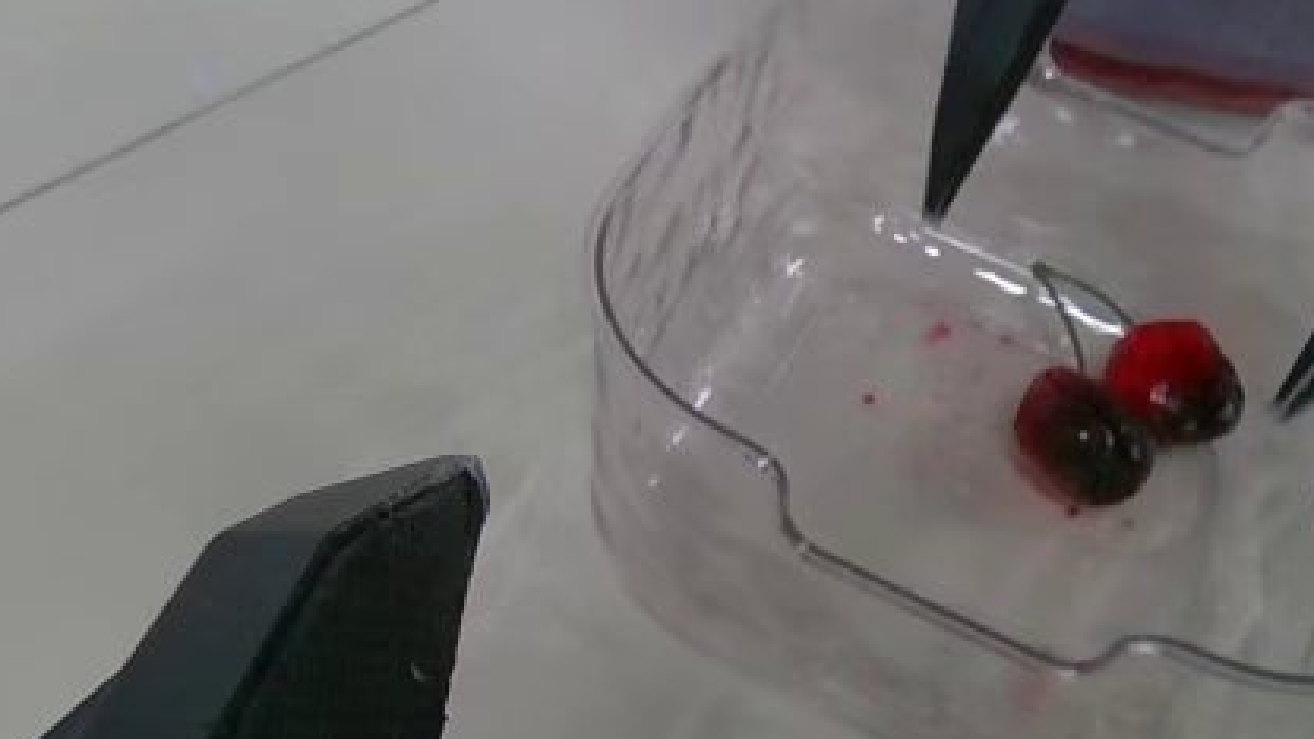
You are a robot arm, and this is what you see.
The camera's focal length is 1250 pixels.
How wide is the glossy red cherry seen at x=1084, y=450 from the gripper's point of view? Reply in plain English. The true width of the glossy red cherry seen at x=1084, y=450 is 3.1 centimetres.
